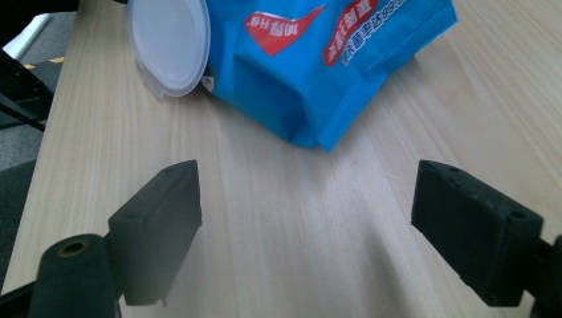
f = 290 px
> Give me the direct distance from the spot at column 363, row 270 to the spot at column 296, row 82. Measure in millimetres. No need to be exact. Return JSON.
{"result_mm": 87}
> What's the camera depth reading for the spot at column 241, row 13 in millimetres? No need to be exact. Return JSON.
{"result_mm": 136}
> Say the depth of the spot at column 117, row 68. Measure in millimetres. No need to be exact. Return JSON.
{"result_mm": 206}
> Give me the depth of the spot at column 129, row 92. Measure in millimetres. No need to be exact. Return JSON.
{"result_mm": 192}
> Roughly how far is the spot at column 241, row 13 from the spot at column 239, row 126 in the actual scene in millimetres? No need to be exact. Return JSON.
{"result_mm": 60}
